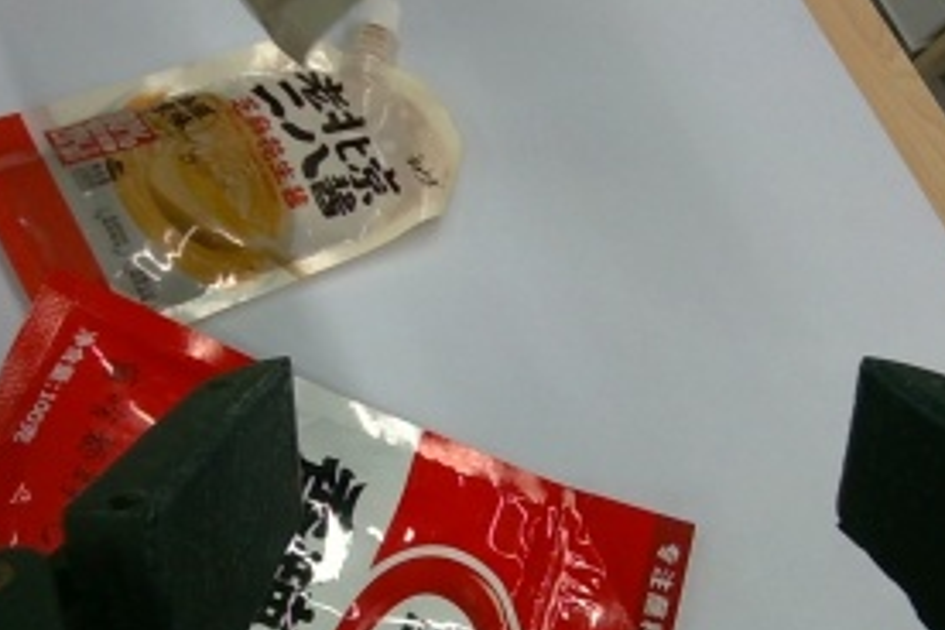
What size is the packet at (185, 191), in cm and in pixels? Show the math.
Actual size ≈ 15.9 cm
Endpoints: (6, 246), (445, 113)
Size in the image = √((445 − 6)² + (246 − 113)²) = 459 px
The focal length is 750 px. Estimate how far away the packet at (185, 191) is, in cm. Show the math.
Depth = focal length × actual size ÷ size in the image = 750 × 15.9 ÷ 459 = 26.0 cm
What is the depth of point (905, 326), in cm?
34.9
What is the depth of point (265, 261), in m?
0.254
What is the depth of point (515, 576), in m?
0.247
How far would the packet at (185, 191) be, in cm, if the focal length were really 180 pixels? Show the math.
Depth = focal length × actual size ÷ size in the image = 180 × 15.9 ÷ 459 = 6.2 cm
